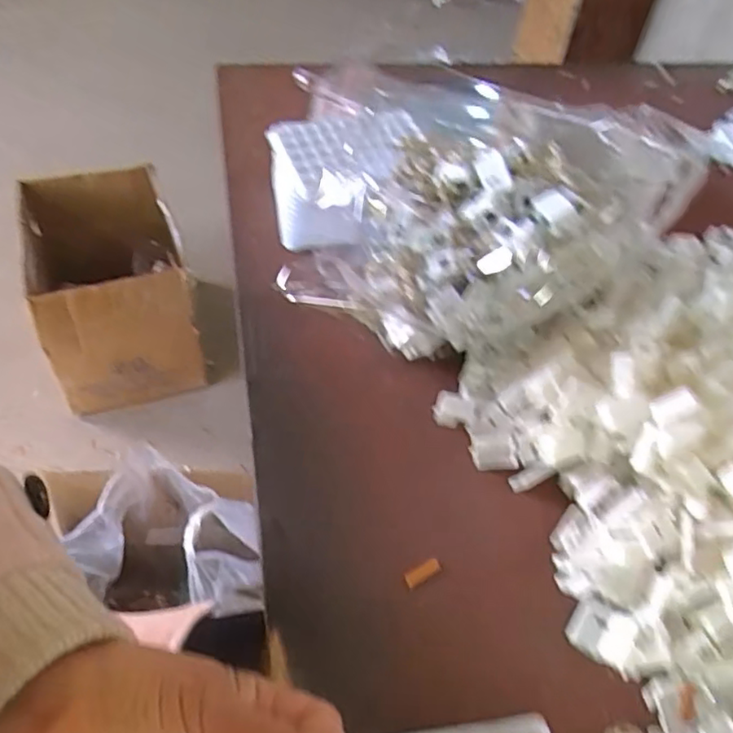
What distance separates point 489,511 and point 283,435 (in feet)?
0.46

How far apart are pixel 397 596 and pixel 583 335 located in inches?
8.31

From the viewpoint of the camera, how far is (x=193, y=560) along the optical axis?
0.61 m

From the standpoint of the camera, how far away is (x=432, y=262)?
0.41 meters

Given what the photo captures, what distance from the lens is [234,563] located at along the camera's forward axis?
65.7cm

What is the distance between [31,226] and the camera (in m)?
1.31

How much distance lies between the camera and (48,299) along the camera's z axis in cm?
106.0

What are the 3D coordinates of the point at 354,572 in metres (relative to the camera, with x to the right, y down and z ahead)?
(-0.007, 0.118, 0.356)

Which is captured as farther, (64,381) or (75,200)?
(75,200)

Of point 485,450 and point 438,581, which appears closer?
point 438,581

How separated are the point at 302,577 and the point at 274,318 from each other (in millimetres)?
206

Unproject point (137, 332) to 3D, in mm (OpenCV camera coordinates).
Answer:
(-420, -62, 1147)

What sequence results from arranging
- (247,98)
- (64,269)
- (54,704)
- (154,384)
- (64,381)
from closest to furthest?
(54,704) < (247,98) < (64,381) < (154,384) < (64,269)

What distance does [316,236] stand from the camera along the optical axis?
500 millimetres

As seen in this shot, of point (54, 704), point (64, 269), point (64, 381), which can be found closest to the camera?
point (54, 704)

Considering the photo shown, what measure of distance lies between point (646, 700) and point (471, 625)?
0.09 meters

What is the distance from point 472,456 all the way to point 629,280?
0.20m

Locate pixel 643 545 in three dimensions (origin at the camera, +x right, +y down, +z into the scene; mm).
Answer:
(154, 99, 348)

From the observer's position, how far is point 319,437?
41.7 cm

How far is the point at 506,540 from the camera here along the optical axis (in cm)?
37.3

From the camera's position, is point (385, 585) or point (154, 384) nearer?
point (385, 585)

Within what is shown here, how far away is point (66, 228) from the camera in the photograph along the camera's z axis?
4.486 ft

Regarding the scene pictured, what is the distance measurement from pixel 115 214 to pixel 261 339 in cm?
101.0
